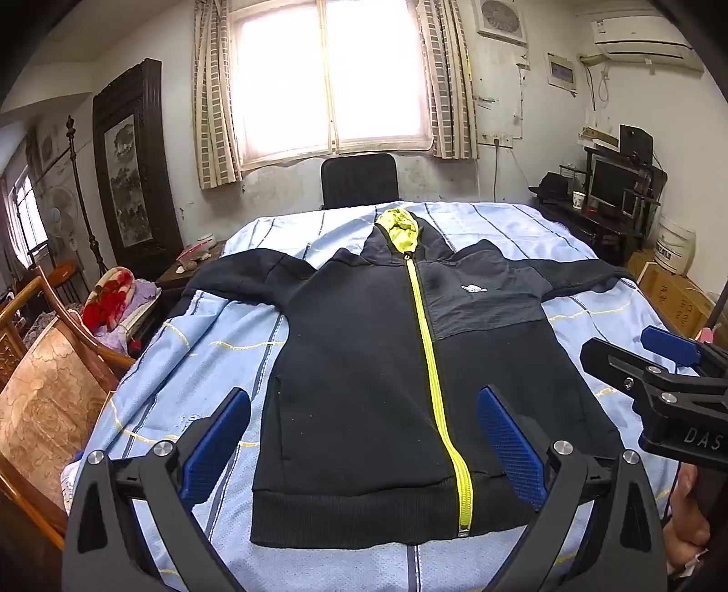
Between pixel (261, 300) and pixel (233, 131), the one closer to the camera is pixel (261, 300).
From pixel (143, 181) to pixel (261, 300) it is 169.0 cm.
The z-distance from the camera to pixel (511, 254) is 54.7 cm.
